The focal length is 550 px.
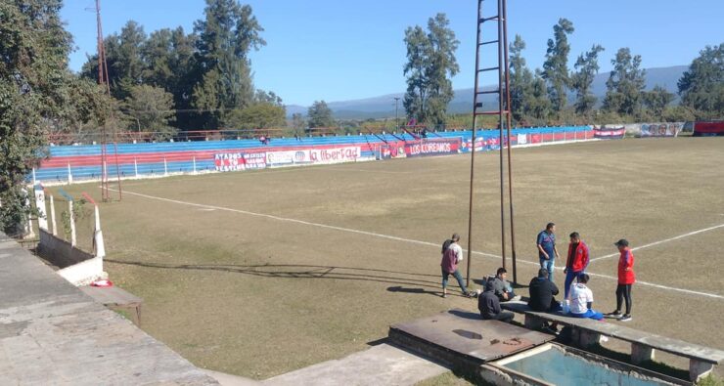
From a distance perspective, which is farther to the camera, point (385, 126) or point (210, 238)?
point (385, 126)

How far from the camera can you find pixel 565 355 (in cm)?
902

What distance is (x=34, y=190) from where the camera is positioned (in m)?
20.3

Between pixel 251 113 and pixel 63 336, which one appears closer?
pixel 63 336

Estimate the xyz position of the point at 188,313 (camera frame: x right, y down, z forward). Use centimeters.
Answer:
(-382, 264, 1214)

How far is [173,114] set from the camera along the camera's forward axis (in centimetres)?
7675

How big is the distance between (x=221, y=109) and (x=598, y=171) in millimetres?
52889

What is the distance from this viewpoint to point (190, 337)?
10656 mm

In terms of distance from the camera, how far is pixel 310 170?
50500 millimetres

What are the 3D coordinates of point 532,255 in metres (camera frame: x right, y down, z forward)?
(5.00, 1.83, 16.19)

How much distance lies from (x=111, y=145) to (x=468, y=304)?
4477 cm

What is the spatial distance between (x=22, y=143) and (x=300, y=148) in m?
43.6

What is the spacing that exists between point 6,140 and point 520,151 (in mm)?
62144

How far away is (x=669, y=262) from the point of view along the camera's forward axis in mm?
14836

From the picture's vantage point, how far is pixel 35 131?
1579cm

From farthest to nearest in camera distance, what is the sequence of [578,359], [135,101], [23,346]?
[135,101]
[578,359]
[23,346]

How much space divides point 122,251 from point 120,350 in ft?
43.3

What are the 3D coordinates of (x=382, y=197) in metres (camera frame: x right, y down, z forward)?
(1.08, 0.26, 29.64)

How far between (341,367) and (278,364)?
4.06ft

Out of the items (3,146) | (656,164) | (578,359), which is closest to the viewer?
(578,359)

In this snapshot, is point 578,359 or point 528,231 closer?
point 578,359

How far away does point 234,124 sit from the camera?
7506cm

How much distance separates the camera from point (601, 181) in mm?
34281
